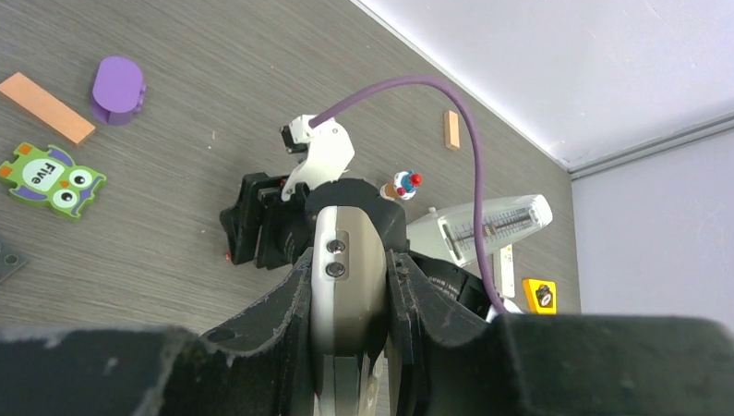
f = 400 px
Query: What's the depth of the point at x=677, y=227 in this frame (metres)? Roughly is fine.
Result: Maybe 0.85 m.
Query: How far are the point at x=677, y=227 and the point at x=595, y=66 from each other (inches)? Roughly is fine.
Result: ~16 in
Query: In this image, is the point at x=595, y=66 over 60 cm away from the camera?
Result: yes
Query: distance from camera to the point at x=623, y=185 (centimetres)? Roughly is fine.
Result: The depth is 98 cm.
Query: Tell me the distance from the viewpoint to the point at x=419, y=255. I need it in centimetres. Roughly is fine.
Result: Maybe 34 cm.
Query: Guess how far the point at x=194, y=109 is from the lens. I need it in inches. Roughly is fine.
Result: Around 19 in.
